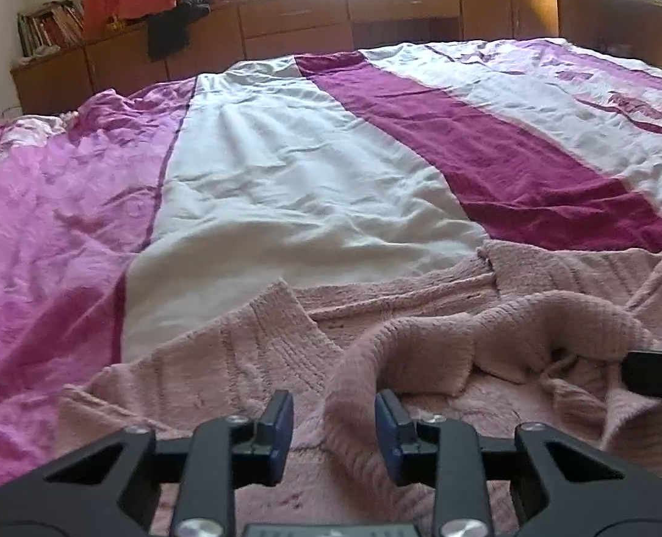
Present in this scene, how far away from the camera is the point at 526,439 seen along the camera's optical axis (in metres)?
0.083

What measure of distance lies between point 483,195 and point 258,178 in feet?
0.789

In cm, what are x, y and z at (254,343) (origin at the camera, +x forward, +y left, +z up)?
(27.5, 4.7, -4.6)

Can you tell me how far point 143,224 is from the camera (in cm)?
43.5

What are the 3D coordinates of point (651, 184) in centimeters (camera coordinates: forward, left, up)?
(37.8, -33.1, 9.1)

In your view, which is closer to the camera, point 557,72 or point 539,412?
point 539,412

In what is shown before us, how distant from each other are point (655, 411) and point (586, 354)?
0.058 meters

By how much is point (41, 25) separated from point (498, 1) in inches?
96.43

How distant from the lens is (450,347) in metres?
0.208

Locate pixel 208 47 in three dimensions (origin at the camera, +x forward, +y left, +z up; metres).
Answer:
(1.932, 0.578, 1.059)

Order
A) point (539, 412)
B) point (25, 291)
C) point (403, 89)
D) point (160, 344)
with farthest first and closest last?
point (403, 89) > point (25, 291) > point (160, 344) > point (539, 412)

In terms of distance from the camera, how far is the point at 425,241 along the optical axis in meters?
0.354

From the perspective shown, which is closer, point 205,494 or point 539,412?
point 205,494

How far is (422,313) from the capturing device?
285 millimetres

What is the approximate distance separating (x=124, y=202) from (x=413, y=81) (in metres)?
0.608

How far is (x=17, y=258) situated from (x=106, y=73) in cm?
187.6

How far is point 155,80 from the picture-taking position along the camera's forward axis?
1931mm

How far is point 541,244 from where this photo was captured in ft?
1.087

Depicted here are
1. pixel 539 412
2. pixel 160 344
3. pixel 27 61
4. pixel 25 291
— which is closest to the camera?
pixel 539 412

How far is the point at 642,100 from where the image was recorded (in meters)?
0.640

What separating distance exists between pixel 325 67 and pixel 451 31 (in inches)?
55.86

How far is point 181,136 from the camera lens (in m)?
0.719

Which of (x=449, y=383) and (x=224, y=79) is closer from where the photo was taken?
(x=449, y=383)
